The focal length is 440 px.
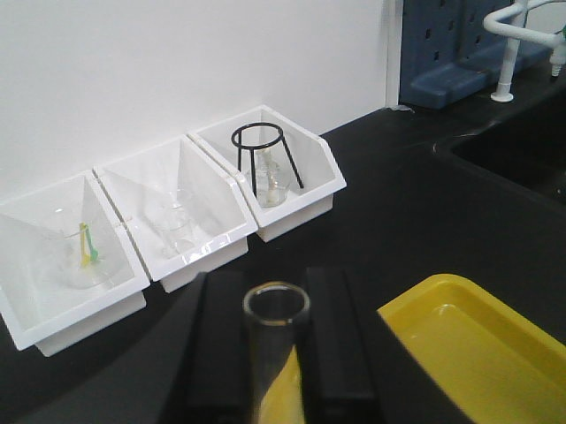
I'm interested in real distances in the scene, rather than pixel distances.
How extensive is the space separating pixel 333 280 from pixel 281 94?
737 millimetres

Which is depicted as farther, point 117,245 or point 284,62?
point 284,62

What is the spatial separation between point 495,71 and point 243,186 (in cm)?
67.6

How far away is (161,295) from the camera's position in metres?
0.596

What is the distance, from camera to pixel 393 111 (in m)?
0.948

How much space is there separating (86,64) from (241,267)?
358 millimetres

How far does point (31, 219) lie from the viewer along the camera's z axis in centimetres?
64.9

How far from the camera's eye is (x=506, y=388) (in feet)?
1.441

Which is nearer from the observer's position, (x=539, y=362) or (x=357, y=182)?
(x=539, y=362)

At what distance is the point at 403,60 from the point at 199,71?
0.454 metres

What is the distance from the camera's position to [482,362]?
0.465m

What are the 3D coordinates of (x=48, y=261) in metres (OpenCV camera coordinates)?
(-0.333, 0.100, 0.647)

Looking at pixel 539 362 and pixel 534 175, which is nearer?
pixel 539 362

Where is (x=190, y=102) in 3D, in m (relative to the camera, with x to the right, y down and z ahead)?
(-0.137, -0.151, 0.720)

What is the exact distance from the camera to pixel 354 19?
2.702 feet

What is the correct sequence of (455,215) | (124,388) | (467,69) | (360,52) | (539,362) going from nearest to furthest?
(124,388) < (539,362) < (455,215) < (360,52) < (467,69)

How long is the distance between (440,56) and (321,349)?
1007mm

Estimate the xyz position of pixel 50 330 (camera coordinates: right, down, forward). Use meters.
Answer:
(-0.253, 0.156, 0.498)

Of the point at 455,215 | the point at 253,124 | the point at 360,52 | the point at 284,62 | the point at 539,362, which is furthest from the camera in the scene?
the point at 360,52

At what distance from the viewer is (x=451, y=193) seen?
0.703 meters

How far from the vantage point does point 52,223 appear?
66.3 cm

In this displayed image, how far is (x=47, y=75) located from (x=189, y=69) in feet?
0.668

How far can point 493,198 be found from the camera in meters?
0.680
